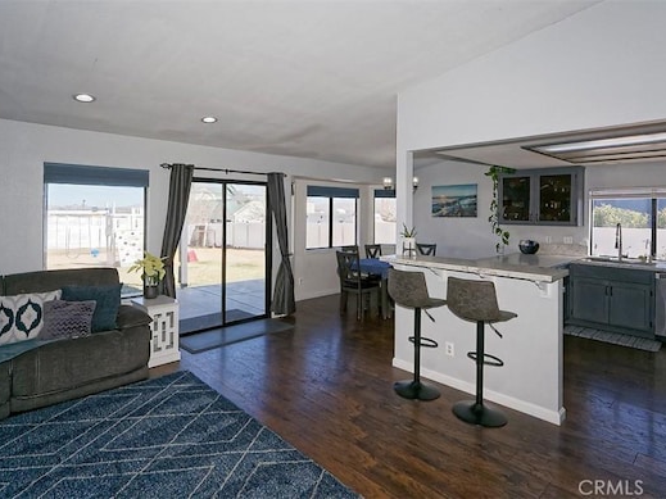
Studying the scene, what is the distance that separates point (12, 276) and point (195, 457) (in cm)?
264

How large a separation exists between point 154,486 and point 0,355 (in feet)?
5.76

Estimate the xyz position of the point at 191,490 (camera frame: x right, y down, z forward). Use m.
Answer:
(-0.81, 1.38, 2.35)

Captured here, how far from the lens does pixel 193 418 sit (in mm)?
3143

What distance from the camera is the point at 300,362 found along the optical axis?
14.4 feet

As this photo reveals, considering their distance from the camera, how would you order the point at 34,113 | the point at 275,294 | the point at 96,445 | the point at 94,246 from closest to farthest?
the point at 96,445 < the point at 34,113 < the point at 94,246 < the point at 275,294

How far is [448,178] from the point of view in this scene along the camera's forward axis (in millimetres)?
7847

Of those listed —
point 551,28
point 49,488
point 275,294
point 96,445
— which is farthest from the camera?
point 275,294

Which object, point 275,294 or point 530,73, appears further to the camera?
point 275,294

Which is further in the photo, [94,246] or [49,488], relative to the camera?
[94,246]

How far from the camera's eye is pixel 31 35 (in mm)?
2571

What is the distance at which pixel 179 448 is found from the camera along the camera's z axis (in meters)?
2.76

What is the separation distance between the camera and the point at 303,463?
2600 mm

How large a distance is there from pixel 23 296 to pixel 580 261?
6.50m

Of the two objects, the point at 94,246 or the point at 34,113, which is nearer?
the point at 34,113

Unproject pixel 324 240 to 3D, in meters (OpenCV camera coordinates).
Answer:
(-0.18, -0.17, 7.92)

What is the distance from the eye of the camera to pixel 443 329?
13.0 feet

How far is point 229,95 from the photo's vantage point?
3.85m

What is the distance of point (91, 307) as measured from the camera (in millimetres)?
3783

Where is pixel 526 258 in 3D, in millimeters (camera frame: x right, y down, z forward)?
(2849, 133, 6138)

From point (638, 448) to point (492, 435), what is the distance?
924mm

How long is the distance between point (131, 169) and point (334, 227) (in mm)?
4034

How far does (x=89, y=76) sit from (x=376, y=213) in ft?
20.6
